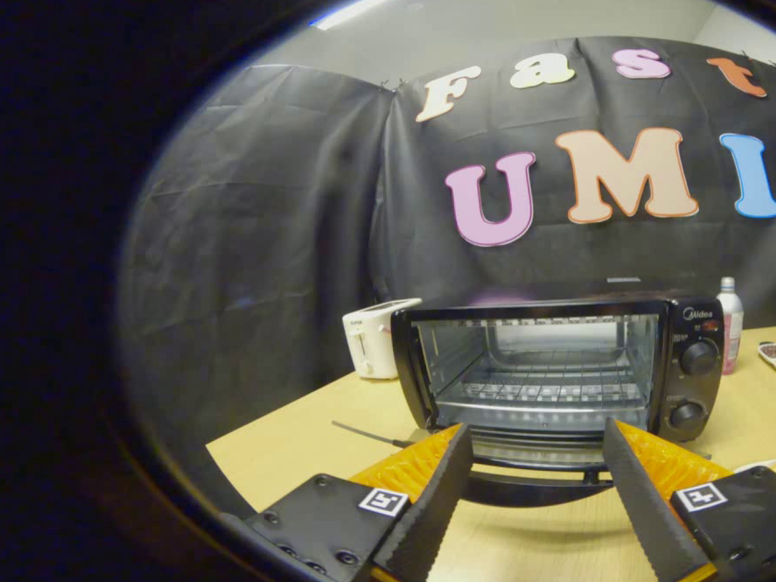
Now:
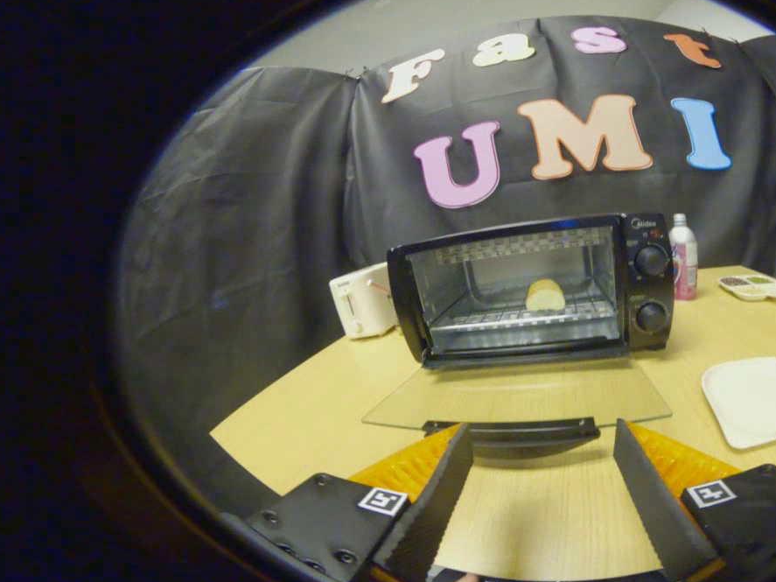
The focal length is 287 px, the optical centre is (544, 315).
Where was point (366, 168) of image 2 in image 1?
[395, 191]
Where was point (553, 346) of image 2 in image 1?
[572, 435]
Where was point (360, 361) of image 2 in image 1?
[369, 401]
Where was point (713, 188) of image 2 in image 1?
[760, 239]
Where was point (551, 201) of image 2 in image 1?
[587, 249]
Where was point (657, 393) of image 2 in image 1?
hidden
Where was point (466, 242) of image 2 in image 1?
[485, 315]
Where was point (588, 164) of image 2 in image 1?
[629, 208]
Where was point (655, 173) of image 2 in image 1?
[701, 221]
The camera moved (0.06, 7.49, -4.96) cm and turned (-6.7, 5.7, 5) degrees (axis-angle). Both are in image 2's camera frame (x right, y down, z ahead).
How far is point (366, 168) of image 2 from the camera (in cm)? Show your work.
Match in image 1: (395, 191)
Lens distortion: too large to triangulate
Depth ≈ 75.3 cm
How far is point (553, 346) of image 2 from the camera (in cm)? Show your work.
Match in image 1: (572, 435)
Lens distortion: too large to triangulate
Depth ≈ 35.8 cm
